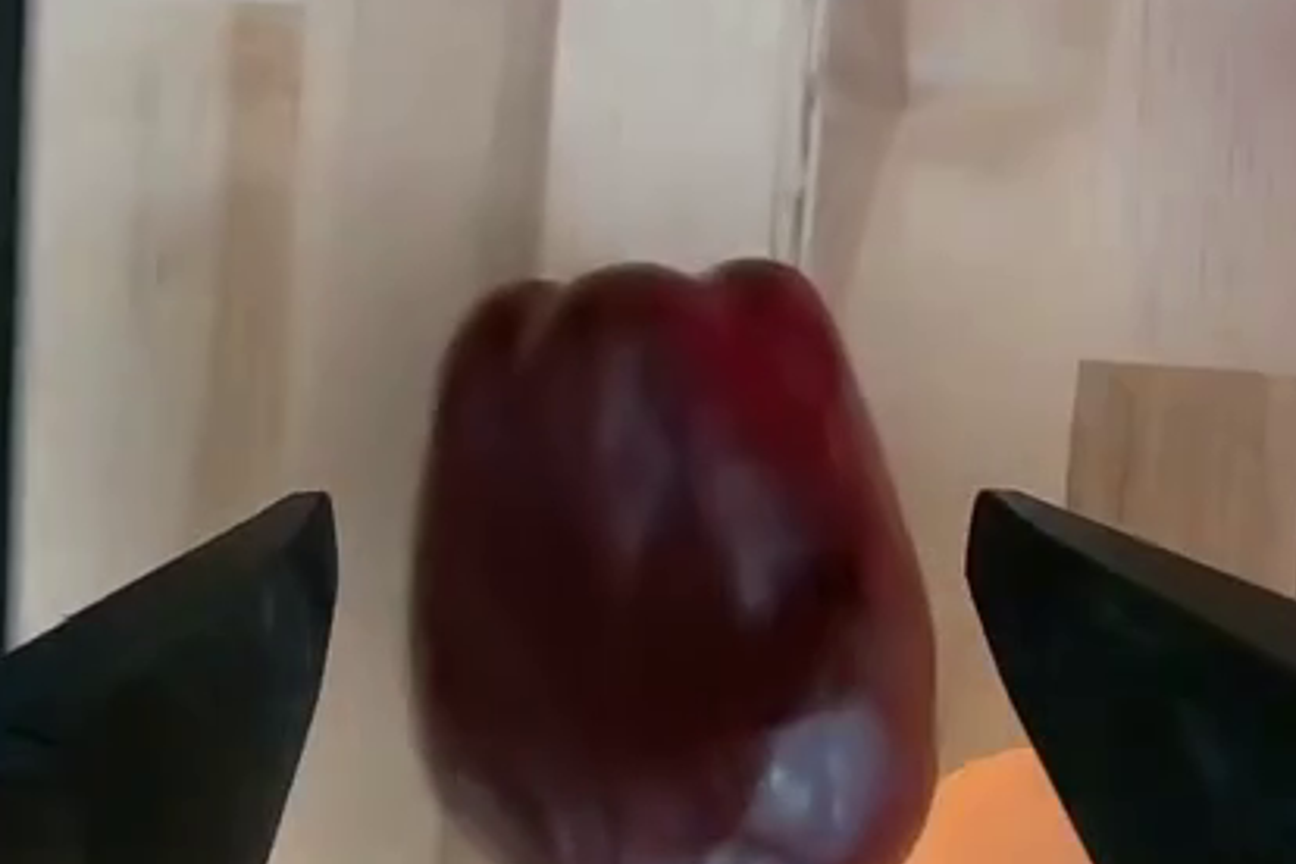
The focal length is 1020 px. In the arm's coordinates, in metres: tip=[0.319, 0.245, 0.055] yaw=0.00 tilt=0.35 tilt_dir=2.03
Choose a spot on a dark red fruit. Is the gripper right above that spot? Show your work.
Dark red fruit: pixel (674, 577)
Where the gripper would land: (675, 536)
Offset right in the image ≈ 0.000 m
Offset up in the image ≈ -0.003 m
Image right, in the arm's axes = (cos(yaw), sin(yaw)) = (cos(0.00), sin(0.00)) = (1.000, 0.000)
Image up, in the arm's axes = (-sin(yaw), cos(yaw)) = (0.000, 1.000)
Move = offset right · image right + offset up · image up = 0.000 · (1.000, 0.000) + (-0.003) · (0.000, 1.000) = (0.000, -0.003) m
Target = tip + move = (0.319, 0.245) + (0.000, -0.003) = (0.319, 0.242) m
Length of the move = √(0.000² + (-0.003)²) = 0.003 m
Lined up (within 0.02 m)? 0.003 < 0.02, so yes
